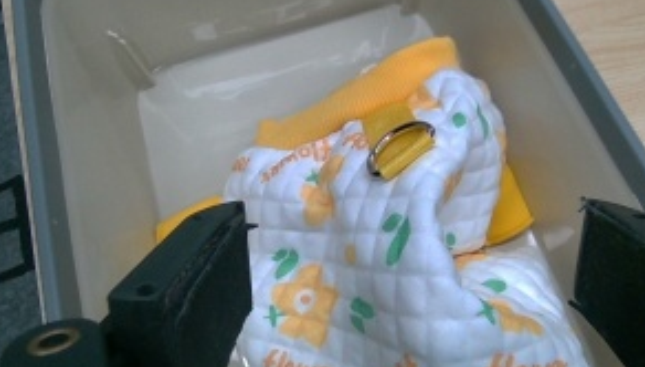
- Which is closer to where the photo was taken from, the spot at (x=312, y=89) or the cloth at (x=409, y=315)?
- the cloth at (x=409, y=315)
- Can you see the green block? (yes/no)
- no
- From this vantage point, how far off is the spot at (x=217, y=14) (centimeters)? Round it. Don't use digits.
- twenty-six centimetres
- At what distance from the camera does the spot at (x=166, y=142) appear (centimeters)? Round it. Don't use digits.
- twenty-six centimetres
